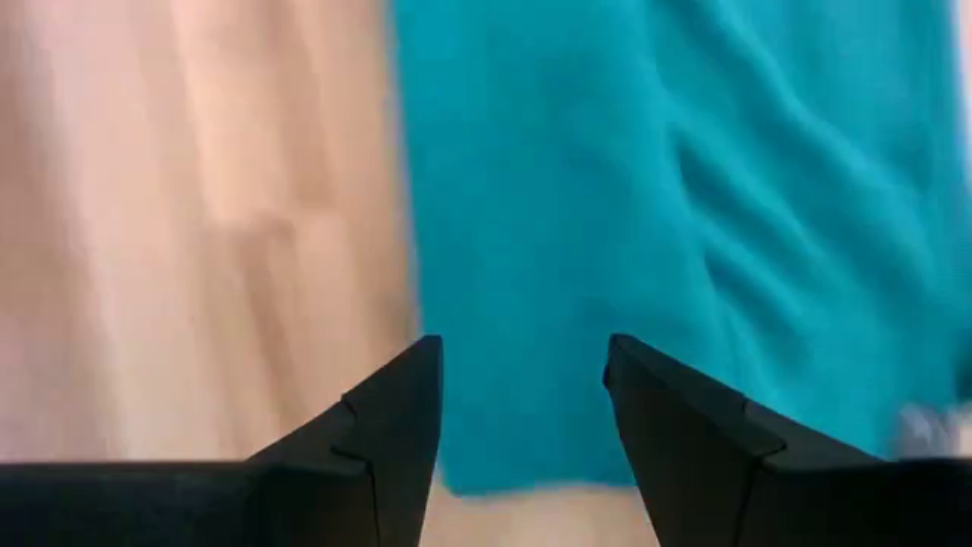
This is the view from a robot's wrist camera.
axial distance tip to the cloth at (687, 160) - 83 millimetres.
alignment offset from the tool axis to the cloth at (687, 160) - 61 millimetres right and 33 millimetres up.
